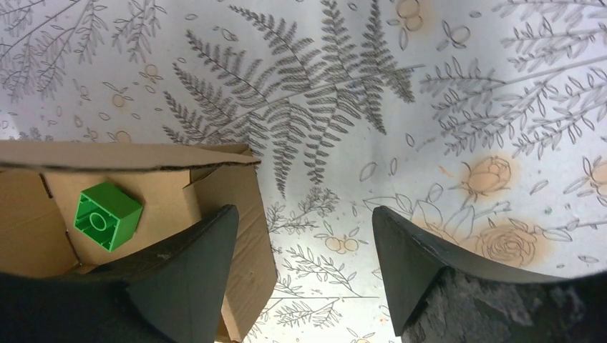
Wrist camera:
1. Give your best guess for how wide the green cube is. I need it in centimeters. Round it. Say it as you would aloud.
Four centimetres.
